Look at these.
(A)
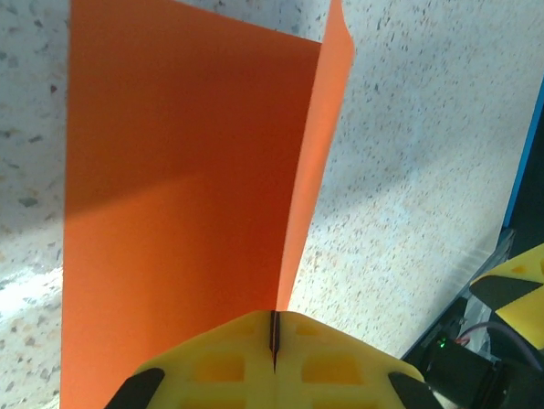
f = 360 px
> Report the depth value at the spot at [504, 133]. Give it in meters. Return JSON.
{"answer_m": 0.40}
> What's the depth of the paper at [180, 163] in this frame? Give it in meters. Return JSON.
{"answer_m": 0.12}
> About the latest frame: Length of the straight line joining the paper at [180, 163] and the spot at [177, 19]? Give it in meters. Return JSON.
{"answer_m": 0.05}
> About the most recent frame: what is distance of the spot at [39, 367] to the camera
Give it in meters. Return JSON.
{"answer_m": 0.11}
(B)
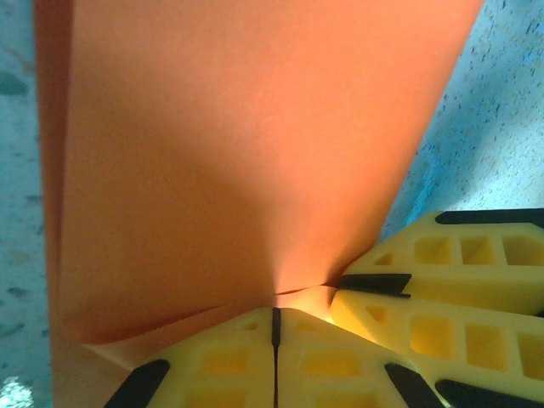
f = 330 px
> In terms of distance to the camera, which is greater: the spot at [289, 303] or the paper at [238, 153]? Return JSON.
{"answer": "spot at [289, 303]"}
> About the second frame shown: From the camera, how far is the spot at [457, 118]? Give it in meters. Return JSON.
{"answer_m": 0.12}
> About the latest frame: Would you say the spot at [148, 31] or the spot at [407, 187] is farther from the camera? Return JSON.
{"answer": "spot at [407, 187]"}
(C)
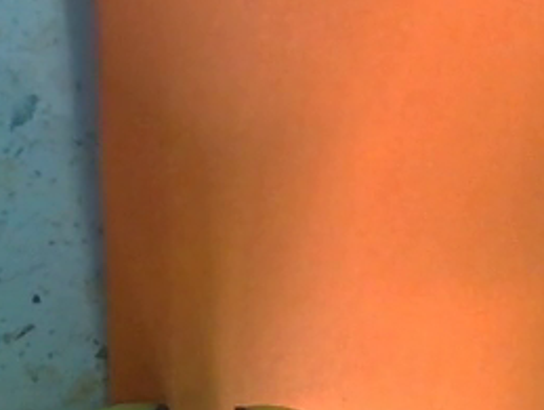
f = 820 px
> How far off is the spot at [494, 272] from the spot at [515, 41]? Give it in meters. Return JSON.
{"answer_m": 0.03}
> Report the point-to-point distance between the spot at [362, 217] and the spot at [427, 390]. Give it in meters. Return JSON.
{"answer_m": 0.03}
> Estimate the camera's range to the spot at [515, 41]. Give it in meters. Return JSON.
{"answer_m": 0.10}
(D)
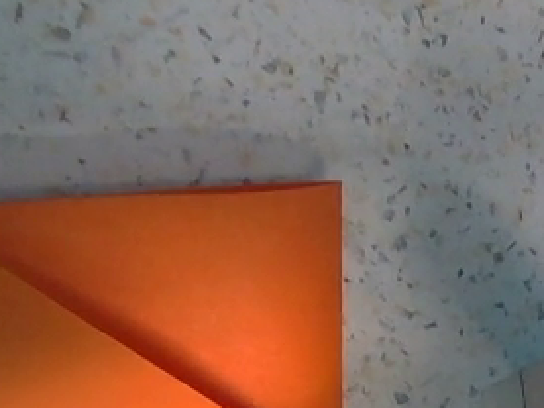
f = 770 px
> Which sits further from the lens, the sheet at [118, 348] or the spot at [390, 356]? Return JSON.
{"answer": "spot at [390, 356]"}
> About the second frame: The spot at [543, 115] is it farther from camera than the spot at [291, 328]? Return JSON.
{"answer": true}
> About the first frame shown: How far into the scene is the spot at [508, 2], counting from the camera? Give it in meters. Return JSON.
{"answer_m": 0.29}
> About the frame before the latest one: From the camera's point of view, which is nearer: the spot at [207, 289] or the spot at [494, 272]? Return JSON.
{"answer": "spot at [207, 289]"}
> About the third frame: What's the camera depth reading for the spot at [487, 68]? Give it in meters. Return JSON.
{"answer_m": 0.10}
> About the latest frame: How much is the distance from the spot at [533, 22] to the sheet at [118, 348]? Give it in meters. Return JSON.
{"answer_m": 0.12}
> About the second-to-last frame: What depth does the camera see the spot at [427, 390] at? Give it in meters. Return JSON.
{"answer_m": 0.11}
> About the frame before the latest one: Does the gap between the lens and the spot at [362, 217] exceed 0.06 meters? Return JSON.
{"answer": true}
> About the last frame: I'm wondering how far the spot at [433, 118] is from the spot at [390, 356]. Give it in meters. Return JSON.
{"answer_m": 0.05}
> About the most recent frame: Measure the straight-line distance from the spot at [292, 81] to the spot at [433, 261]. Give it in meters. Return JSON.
{"answer_m": 0.05}
